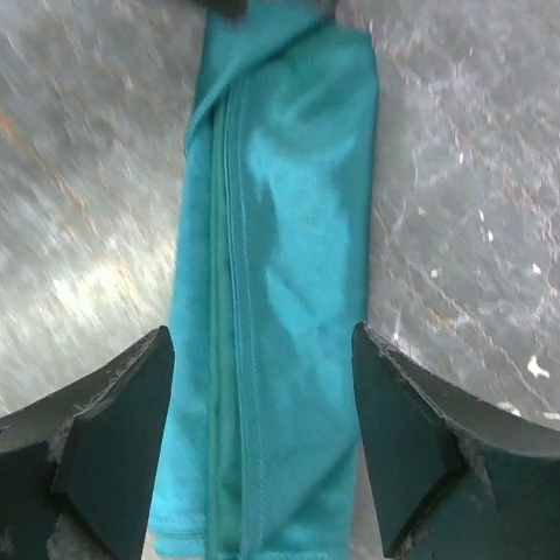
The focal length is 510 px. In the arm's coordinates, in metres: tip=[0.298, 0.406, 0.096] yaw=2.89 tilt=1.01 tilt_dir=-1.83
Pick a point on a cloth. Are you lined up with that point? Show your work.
Cloth: pixel (260, 436)
Going straight down, the gripper lands at: (260, 340)
Error right in the image ≈ 0.000 m
Error up in the image ≈ -0.039 m
Image right, in the arm's axes = (cos(yaw), sin(yaw)) = (cos(2.89), sin(2.89)) = (-0.969, 0.249)
Image up, in the arm's axes = (-sin(yaw), cos(yaw)) = (-0.249, -0.969)
Move = error right × image right + error up × image up = 0.000 × (-0.969, 0.249) + (-0.039) × (-0.249, -0.969) = (0.010, 0.038) m
New position = tip + move = (0.298, 0.406) + (0.010, 0.038) = (0.308, 0.444) m
Distance to move = √(0.010² + 0.038²) = 0.039 m
Lined up (within 0.02 m)? 0.039 ≥ 0.02, so no
